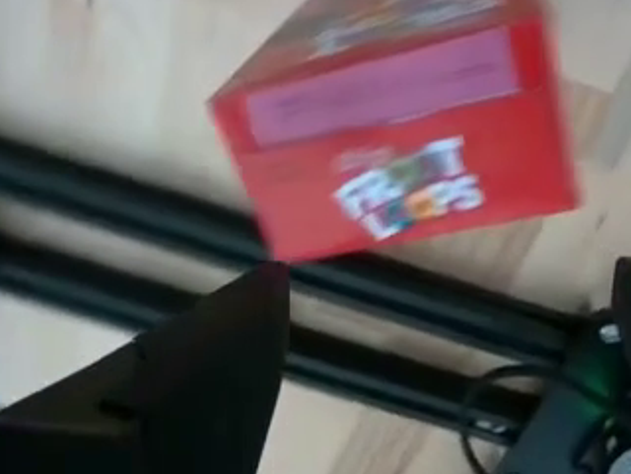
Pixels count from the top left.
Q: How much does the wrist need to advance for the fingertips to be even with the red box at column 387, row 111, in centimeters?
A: 2.5 cm
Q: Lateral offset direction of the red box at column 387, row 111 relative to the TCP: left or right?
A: Left
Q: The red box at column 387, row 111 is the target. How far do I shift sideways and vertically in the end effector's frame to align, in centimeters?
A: 1.1 cm to the left, then 2.5 cm up
